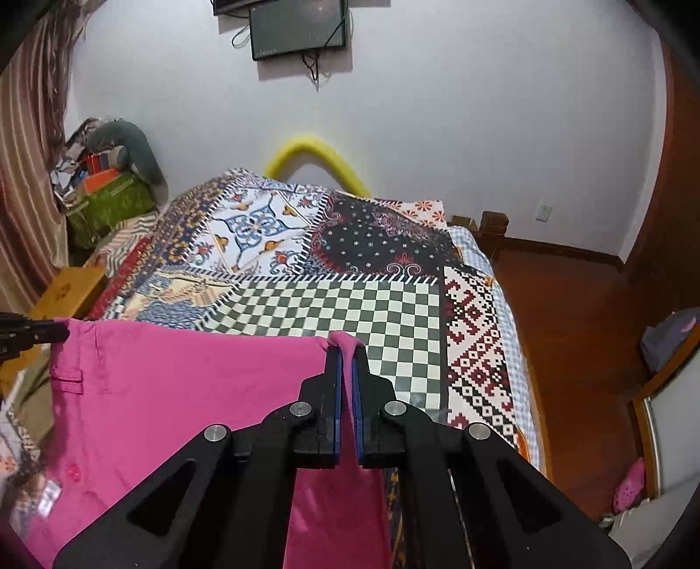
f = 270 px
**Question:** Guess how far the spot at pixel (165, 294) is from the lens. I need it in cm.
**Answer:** 34.7 cm.

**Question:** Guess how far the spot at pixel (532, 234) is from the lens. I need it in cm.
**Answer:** 124.4 cm.

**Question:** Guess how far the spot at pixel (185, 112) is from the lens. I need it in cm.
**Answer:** 99.7 cm.

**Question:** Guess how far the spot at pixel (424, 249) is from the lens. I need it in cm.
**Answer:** 35.1 cm.

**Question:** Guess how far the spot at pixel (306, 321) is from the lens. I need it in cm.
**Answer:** 30.6 cm.

